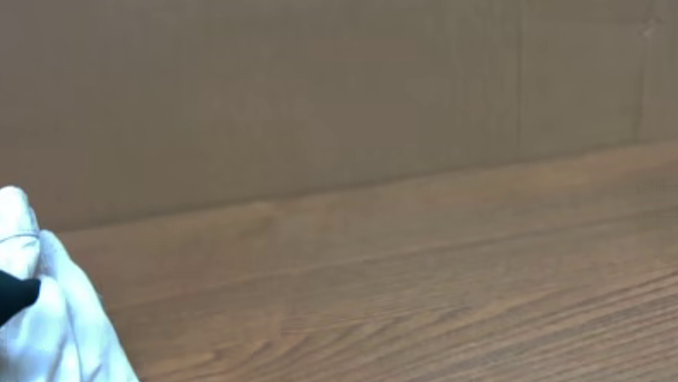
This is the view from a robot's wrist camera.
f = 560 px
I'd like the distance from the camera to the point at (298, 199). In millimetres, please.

Roughly 619 mm.

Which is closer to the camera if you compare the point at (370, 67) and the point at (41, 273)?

The point at (41, 273).

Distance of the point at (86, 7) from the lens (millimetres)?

Roughly 547 mm.

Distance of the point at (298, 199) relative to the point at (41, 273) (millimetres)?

Roughly 281 mm.

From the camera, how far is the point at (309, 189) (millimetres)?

Roughly 630 mm.

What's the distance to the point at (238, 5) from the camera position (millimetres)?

Roughly 550 mm.

